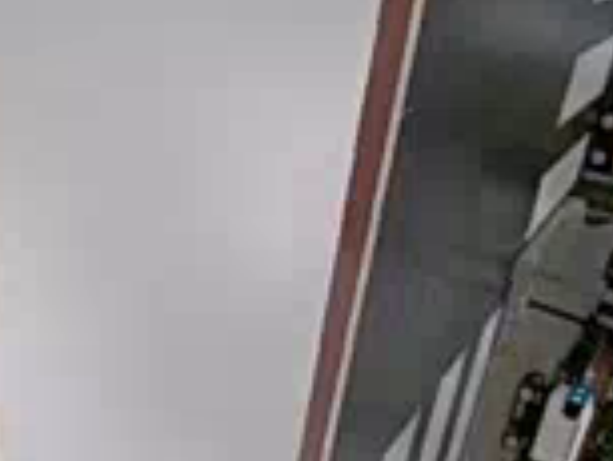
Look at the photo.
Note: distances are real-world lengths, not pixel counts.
[request] What's the as-the-crow-flies distance from the point at (354, 394) to the point at (406, 74)?
[reply] 1.53 meters.
[request] Work out which of the point at (406, 74) and the point at (222, 214) is closer to the camera.
[reply] The point at (222, 214).
[request] What distance separates the point at (34, 114) from the camera?
[reply] 0.37 meters.
[request] For this photo, is the point at (526, 418) or the point at (354, 394) closer to the camera?
[reply] The point at (354, 394).
[request] Which is further off, the point at (314, 46) or the point at (602, 122)?
[reply] The point at (602, 122).
[request] Judging from the image, how far is the point at (222, 214) from the point at (526, 418)?
[reply] 8.94 meters.
